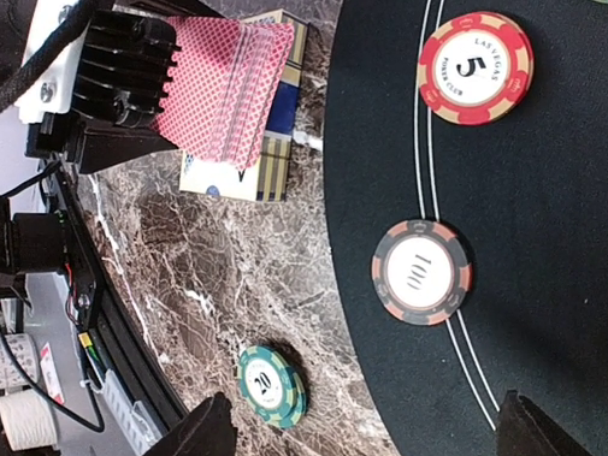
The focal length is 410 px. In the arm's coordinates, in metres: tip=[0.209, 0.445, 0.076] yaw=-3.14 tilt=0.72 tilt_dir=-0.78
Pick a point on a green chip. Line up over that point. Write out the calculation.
Green chip: pixel (267, 377)
Going straight down, the gripper lands at: (452, 357)
Error right in the picture ≈ -0.091 m
Error up in the picture ≈ -0.025 m
Picture right, in the arm's axes = (cos(yaw), sin(yaw)) = (cos(-3.14), sin(-3.14)) = (-1.000, -0.002)
Picture up, in the arm's axes = (-sin(yaw), cos(yaw)) = (0.002, -1.000)
Move = error right · picture right + error up · picture up = -0.091 · (-1.000, -0.002) + (-0.025) · (0.002, -1.000) = (0.091, 0.025) m
New position = tip + move = (0.209, 0.445) + (0.091, 0.025) = (0.300, 0.470) m
Length of the move = √(0.091² + 0.025²) = 0.094 m
Already lined up (within 0.02 m)? 0.094 ≥ 0.02, so no
